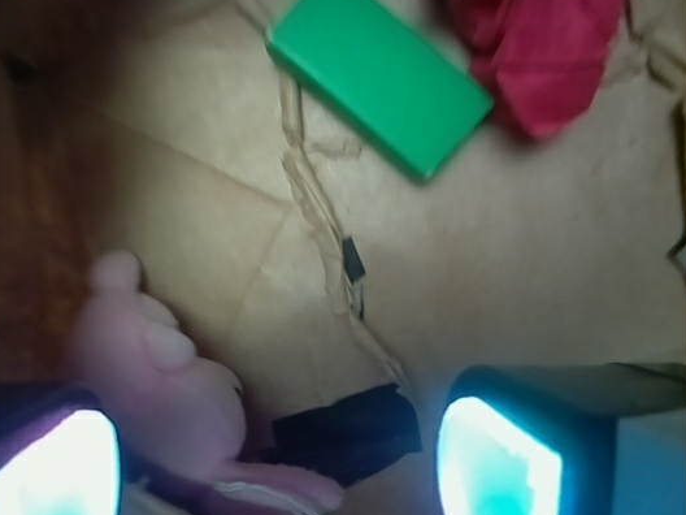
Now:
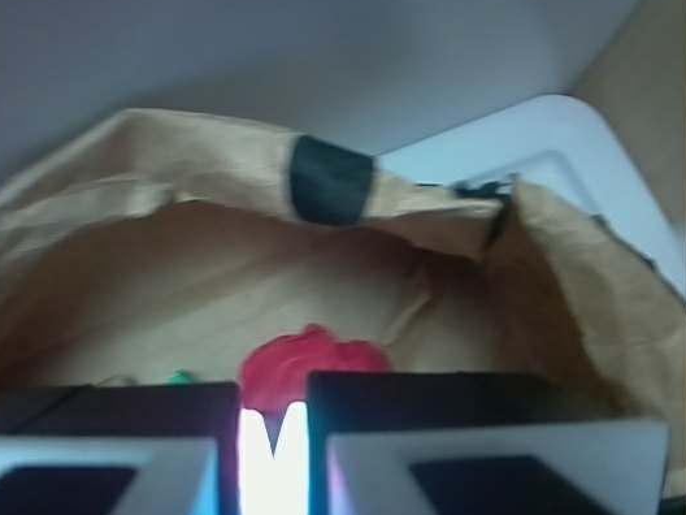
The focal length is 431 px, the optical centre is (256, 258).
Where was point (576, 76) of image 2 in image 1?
out of view
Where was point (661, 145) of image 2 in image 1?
out of view
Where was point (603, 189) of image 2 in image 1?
out of view
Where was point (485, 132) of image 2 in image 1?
out of view
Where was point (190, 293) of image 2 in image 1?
out of view
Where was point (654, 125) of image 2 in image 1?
out of view
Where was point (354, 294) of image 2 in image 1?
out of view
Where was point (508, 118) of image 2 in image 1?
out of view
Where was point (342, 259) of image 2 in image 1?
out of view
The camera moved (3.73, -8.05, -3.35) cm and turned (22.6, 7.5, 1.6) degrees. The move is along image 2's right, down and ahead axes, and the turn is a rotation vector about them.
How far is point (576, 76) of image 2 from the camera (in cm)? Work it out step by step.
Same point in image 1: out of view, so can't triangulate
Depth: about 18.0 cm
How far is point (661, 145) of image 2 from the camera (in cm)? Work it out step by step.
Same point in image 1: out of view, so can't triangulate
Depth: about 16.0 cm
